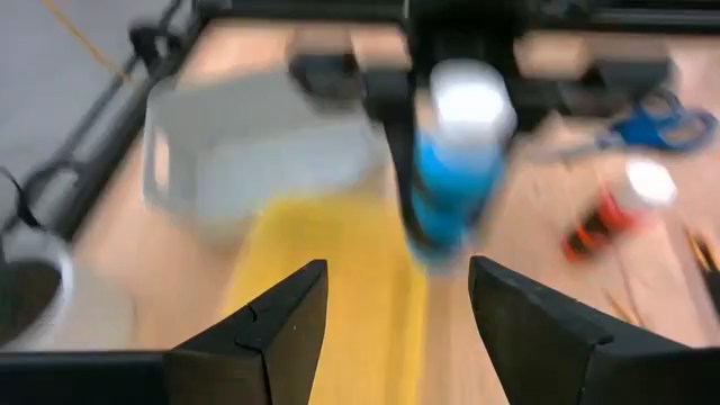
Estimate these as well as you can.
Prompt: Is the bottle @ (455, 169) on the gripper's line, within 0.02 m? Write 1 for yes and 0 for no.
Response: 0

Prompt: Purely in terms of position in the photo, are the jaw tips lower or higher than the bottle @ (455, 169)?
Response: lower

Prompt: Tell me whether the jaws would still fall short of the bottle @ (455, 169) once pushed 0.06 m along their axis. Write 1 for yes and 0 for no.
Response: 0

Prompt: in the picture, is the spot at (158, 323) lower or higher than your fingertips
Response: lower

